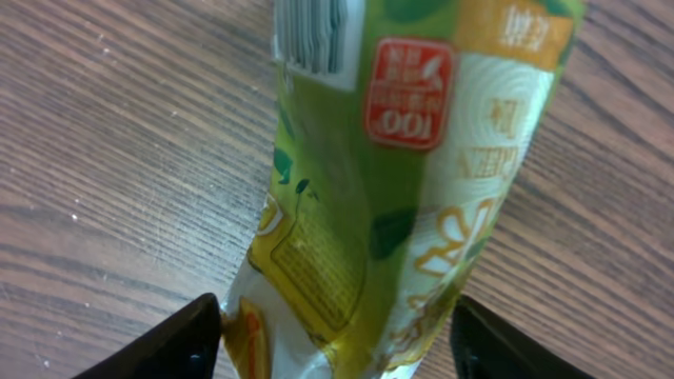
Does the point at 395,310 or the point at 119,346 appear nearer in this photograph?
the point at 395,310

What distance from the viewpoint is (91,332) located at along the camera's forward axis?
0.148m

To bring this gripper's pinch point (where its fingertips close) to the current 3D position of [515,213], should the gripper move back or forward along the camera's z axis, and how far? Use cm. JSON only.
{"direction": "forward", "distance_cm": 2.0}

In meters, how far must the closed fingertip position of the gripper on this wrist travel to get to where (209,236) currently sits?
0.058

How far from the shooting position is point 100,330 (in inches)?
5.78

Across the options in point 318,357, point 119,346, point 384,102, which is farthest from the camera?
point 119,346

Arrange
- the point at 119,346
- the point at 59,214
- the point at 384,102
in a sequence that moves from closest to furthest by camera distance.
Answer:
the point at 384,102 < the point at 59,214 < the point at 119,346

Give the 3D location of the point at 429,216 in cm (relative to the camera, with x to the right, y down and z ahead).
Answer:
(1.7, 0.5, 6.2)

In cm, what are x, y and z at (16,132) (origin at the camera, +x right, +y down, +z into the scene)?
(-11.0, -1.9, 11.7)

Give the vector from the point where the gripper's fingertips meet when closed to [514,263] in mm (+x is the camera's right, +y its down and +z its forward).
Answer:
(65, -8, 26)

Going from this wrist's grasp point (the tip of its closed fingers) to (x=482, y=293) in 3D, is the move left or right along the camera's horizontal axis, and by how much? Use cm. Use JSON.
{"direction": "right", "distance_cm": 5.6}

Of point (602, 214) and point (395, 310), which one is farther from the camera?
point (602, 214)

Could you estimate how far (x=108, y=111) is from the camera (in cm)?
11.2

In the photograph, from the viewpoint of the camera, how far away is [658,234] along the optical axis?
0.114 metres

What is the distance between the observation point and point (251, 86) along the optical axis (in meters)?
0.106

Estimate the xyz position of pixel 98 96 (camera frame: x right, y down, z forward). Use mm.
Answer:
(-77, -30, 111)

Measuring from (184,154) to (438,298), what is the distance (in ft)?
0.301

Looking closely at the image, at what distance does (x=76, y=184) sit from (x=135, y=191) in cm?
2.2

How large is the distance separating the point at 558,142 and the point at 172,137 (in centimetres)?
12.5

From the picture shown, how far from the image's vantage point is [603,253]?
4.62 inches

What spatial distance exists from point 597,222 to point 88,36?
175mm

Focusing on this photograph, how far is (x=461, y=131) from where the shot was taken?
2.20 inches

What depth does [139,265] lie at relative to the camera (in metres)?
0.133

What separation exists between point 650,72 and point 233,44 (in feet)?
0.399

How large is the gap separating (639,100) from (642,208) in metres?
0.036

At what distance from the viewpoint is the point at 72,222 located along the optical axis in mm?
129

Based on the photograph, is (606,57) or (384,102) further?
(606,57)
